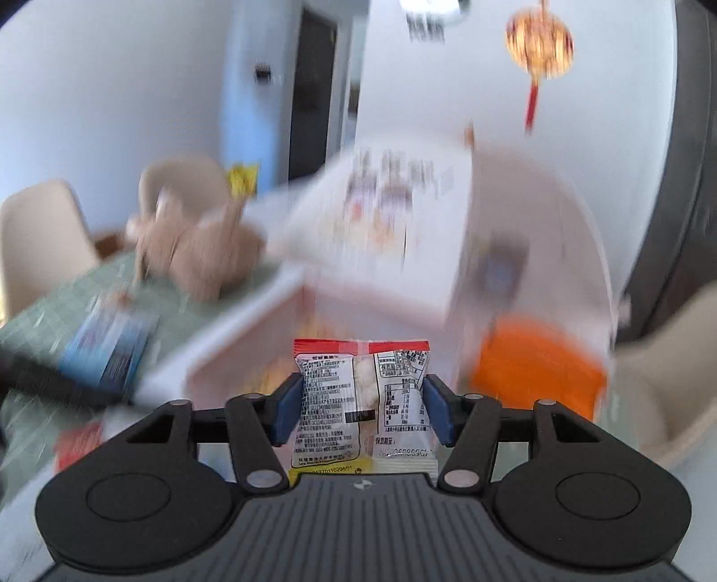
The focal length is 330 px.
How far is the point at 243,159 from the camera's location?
8.861 ft

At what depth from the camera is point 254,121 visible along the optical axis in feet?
8.73

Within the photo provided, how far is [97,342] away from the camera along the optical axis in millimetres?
286

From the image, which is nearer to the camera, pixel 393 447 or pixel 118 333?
pixel 393 447

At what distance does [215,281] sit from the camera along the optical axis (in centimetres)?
42.5

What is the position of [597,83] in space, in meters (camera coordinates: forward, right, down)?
(1.225, 1.324, -1.202)

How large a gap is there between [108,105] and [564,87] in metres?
2.66

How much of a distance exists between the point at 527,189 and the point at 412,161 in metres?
0.21

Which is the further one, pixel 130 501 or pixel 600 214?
pixel 600 214

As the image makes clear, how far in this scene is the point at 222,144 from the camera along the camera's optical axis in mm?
2394

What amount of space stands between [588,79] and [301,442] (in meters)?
2.14

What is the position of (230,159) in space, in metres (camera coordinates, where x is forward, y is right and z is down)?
(2.534, -1.147, -1.188)

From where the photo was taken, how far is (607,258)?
5.290ft

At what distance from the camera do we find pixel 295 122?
3.28 metres

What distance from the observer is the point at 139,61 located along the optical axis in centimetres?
132.9

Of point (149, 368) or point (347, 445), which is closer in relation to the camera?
point (347, 445)

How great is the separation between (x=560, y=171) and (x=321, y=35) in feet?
10.43

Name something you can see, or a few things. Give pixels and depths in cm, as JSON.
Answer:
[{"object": "orange pouch", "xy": [538, 367], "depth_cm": 29.0}, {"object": "blurred pink box", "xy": [251, 358], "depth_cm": 31.7}]
